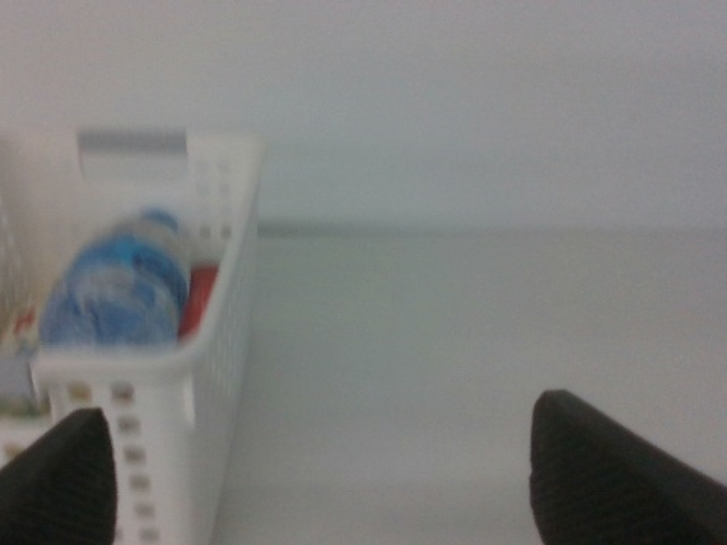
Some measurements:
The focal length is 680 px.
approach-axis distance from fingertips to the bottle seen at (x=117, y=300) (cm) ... 22.1
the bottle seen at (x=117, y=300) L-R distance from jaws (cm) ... left by 10.1
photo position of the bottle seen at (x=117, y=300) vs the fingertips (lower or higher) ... higher
